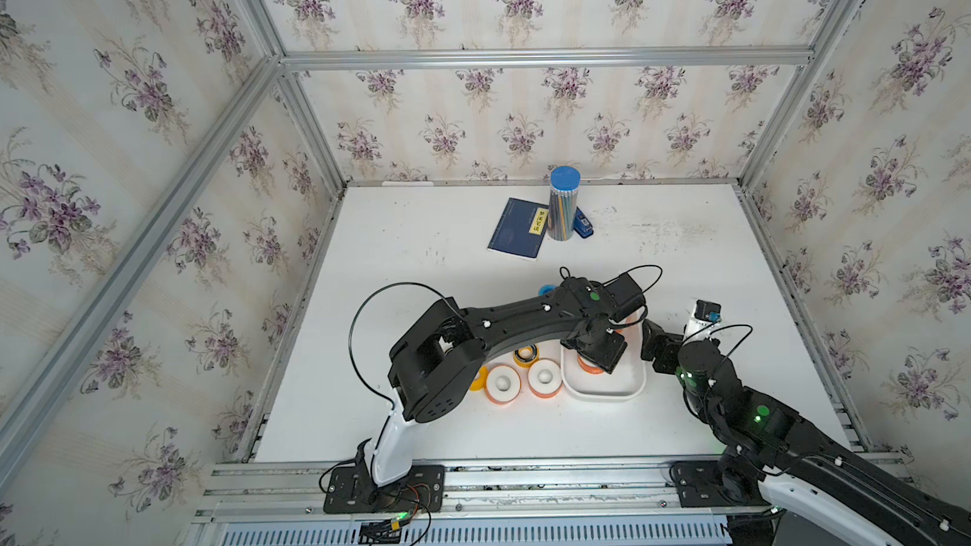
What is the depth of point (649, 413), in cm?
84.7
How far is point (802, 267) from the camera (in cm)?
106.3
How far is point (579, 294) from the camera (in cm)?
63.0
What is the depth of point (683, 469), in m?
0.76
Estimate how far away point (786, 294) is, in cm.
102.6
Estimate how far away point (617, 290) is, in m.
0.69
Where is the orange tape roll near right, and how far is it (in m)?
(545, 374), 0.874 m
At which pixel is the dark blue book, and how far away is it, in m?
(520, 231), 1.112 m
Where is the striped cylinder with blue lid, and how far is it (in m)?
(563, 205), 1.003 m
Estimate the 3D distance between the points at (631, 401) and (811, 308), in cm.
54.0
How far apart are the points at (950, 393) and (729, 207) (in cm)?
60.1
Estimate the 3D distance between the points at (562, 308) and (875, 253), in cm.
70.4
